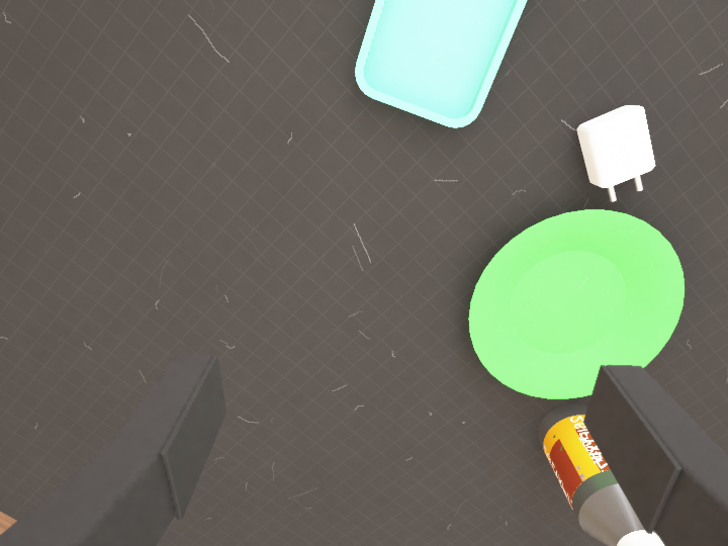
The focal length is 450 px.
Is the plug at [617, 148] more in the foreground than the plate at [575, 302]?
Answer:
yes
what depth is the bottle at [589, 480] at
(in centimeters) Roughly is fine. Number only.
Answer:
34
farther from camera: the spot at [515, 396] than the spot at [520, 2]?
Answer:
yes
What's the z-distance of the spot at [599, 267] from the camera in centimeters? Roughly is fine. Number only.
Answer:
36
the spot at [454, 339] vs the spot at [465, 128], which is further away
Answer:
spot at [454, 339]
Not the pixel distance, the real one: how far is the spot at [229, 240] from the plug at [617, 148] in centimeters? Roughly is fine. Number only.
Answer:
29
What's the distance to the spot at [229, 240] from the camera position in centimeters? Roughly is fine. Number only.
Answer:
36
